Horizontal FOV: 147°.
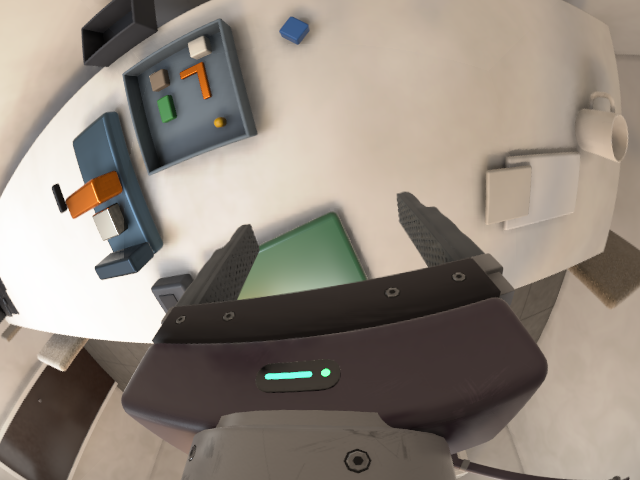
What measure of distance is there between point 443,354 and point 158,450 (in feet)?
16.884

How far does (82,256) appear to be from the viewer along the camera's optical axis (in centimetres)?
41.5

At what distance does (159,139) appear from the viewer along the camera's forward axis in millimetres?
302

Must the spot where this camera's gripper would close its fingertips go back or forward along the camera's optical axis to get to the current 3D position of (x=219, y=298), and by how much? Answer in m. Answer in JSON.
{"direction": "back", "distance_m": 0.064}

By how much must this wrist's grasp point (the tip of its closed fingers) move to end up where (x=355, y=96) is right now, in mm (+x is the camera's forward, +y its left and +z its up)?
(101, -43, 174)

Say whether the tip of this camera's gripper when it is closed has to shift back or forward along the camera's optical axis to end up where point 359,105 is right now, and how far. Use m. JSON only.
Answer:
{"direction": "forward", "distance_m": 0.107}

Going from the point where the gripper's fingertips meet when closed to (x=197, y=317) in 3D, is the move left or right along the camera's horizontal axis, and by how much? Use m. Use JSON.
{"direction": "left", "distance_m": 0.045}

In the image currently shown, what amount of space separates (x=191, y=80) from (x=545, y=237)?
2.252 feet

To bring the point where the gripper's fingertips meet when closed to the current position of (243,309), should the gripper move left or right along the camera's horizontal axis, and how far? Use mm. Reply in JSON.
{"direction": "left", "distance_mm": 28}

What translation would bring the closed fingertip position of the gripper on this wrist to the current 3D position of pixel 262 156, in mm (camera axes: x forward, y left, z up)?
(140, 83, 102)

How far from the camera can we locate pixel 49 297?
51.0 centimetres

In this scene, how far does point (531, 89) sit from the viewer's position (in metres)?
0.250

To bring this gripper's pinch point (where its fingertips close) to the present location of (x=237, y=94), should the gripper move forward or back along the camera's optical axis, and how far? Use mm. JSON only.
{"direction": "forward", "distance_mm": 67}

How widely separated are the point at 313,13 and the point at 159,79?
0.229m

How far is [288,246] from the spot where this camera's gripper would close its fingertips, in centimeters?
18.3

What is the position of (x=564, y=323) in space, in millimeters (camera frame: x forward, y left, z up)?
(1316, -2088, -713)

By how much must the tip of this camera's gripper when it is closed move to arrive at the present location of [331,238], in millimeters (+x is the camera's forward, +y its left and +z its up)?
(173, -13, -11)

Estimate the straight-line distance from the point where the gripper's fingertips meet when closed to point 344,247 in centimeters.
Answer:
18.4

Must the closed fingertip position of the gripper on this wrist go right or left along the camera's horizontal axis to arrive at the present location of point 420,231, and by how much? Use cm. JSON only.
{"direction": "right", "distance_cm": 5.2}

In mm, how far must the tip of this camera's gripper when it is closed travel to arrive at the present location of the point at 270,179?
186
